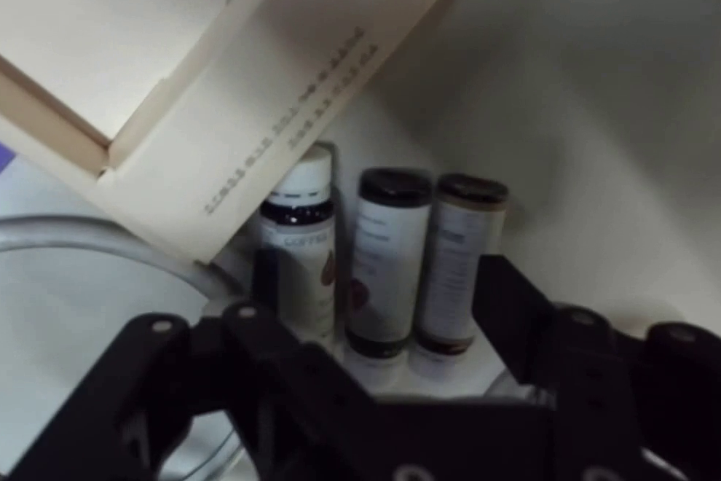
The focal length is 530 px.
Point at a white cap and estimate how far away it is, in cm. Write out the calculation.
Pixel: (304, 190)
Opposite edges: (289, 206), (331, 159)
Apparent size = √((331 - 289)² + (206 - 159)²) = 63 px
Actual size ≈ 2.0 cm
Depth = focal length × actual size / apparent size = 530 × 2.0 / 63 = 16.8 cm
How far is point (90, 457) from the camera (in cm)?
8.0
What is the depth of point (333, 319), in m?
0.207
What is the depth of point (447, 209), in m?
0.180
